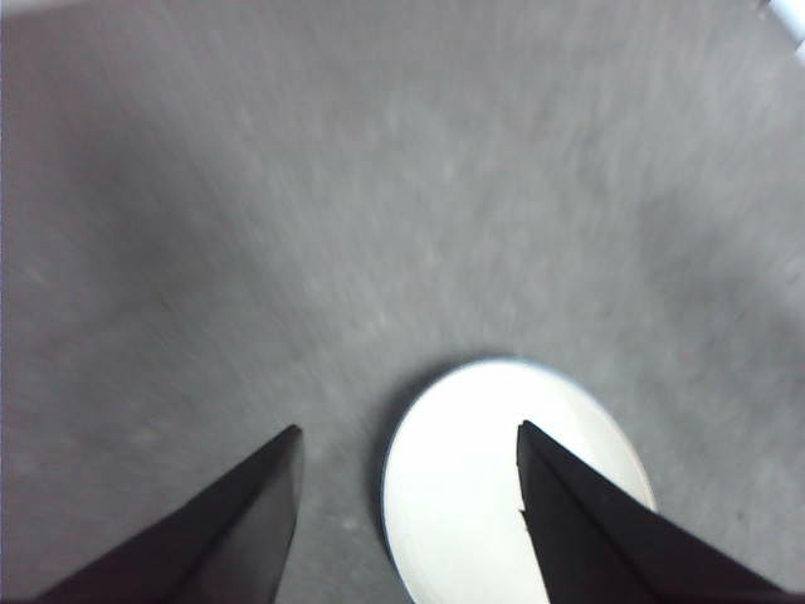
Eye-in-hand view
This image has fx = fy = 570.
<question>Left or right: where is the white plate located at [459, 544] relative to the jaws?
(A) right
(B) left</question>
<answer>A</answer>
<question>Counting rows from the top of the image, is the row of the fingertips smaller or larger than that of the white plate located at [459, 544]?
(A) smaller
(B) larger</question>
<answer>A</answer>
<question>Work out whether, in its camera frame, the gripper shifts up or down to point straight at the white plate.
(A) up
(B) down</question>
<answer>B</answer>
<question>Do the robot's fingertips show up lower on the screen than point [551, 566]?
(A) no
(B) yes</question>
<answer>A</answer>
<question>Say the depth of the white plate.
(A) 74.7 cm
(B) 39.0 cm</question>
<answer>B</answer>
